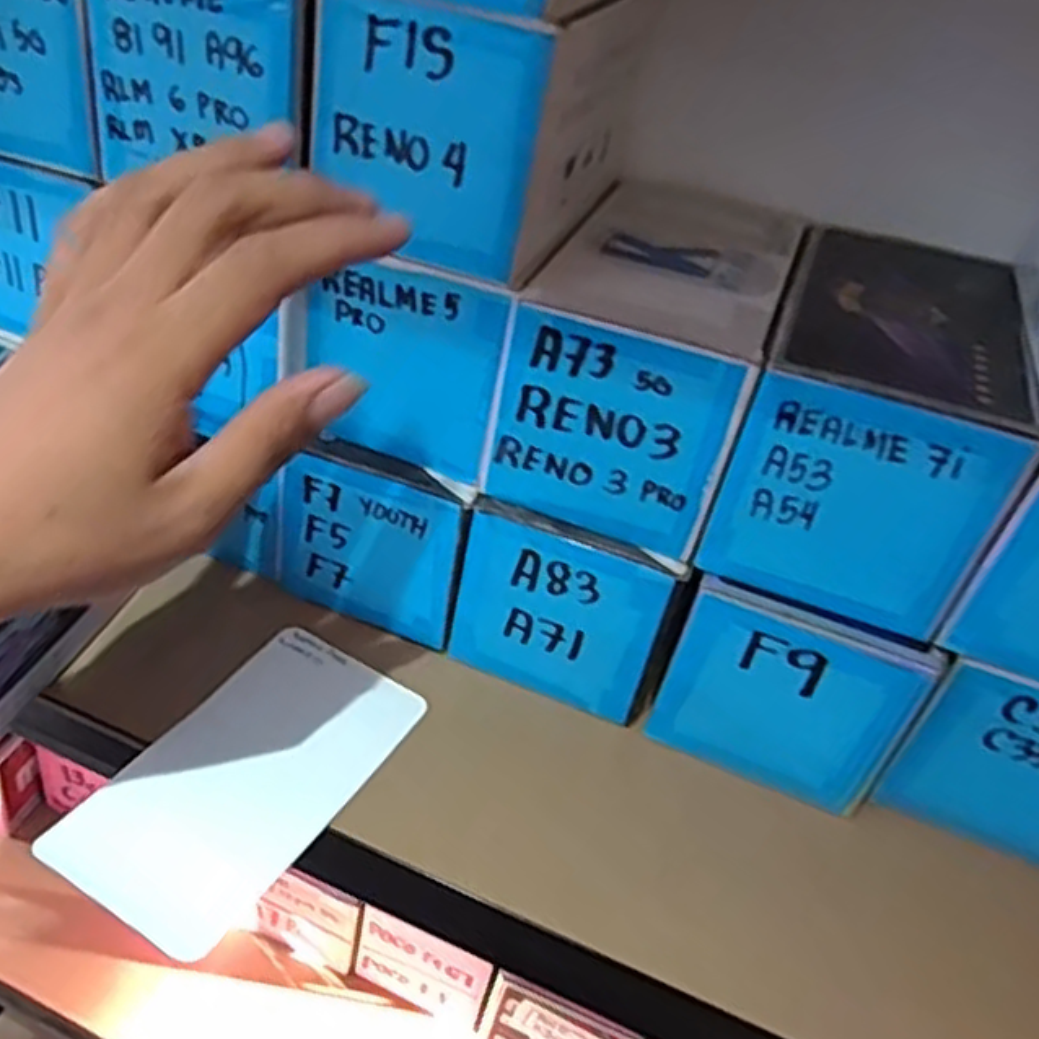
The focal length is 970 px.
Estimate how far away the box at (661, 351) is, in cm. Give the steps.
Edges: (688, 190), (573, 529)
Physical size ≈ 16.8 cm
Size in the image = √((688 − 573)² + (529 − 190)²) = 358 px
Distance = focal length × physical size / size in the image = 970 × 16.8 / 358 = 45.5 cm
